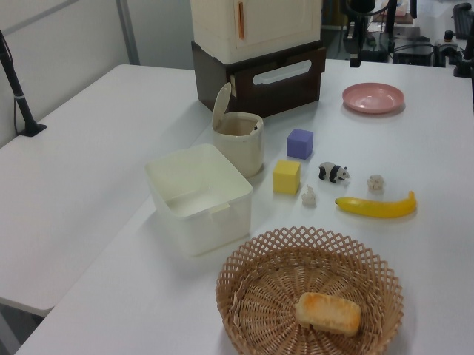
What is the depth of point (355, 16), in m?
0.925
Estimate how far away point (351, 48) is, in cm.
97.7
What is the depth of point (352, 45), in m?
0.950
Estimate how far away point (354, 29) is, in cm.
94.1
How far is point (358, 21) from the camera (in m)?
0.932
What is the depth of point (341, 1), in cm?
92.7
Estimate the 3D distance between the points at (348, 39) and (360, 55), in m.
0.084
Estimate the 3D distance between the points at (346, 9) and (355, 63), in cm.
13.0
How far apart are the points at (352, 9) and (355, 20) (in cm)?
2.3
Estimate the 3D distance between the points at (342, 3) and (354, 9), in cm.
2.9
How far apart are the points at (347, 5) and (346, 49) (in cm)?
9.1
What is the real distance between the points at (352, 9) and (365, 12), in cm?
2.7
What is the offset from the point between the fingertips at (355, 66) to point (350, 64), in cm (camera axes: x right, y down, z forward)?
-1.1, -0.2, -0.5
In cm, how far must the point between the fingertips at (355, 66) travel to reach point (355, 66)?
1.3
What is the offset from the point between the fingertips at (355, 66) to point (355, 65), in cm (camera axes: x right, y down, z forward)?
-0.2, 0.2, -1.5
